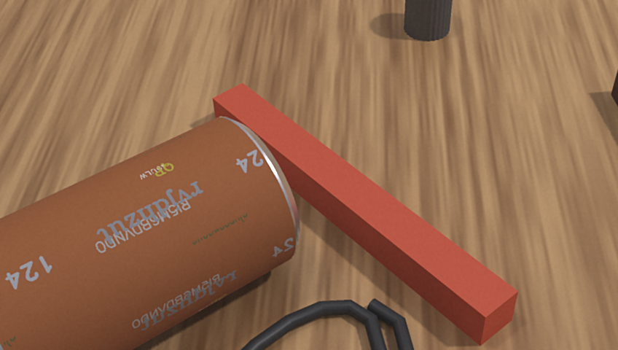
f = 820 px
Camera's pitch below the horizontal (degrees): 44 degrees
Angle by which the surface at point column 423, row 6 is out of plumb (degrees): 0 degrees
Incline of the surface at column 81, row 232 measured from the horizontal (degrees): 19 degrees
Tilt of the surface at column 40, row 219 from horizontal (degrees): 8 degrees
